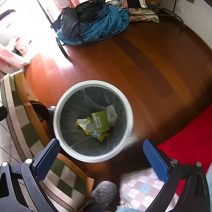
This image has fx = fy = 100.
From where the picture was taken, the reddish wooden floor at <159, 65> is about 58.4 centimeters away.
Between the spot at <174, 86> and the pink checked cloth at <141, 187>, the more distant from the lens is the spot at <174, 86>.
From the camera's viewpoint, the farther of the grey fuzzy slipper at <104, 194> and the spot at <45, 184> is the grey fuzzy slipper at <104, 194>.
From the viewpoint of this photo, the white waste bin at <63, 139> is 29.0 centimeters away.
